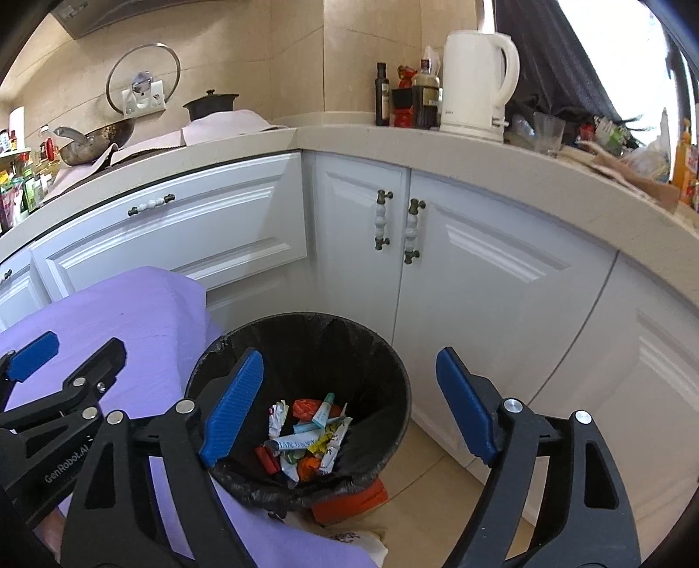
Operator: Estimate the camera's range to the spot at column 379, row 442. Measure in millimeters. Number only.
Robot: 255
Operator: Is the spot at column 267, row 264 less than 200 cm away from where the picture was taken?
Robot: Yes.
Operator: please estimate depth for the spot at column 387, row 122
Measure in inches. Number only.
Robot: 31.1
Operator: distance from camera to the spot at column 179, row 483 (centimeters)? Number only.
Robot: 4.1
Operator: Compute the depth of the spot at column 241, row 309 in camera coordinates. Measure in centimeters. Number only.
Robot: 80.2
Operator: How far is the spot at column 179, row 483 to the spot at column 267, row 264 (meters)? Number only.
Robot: 0.723
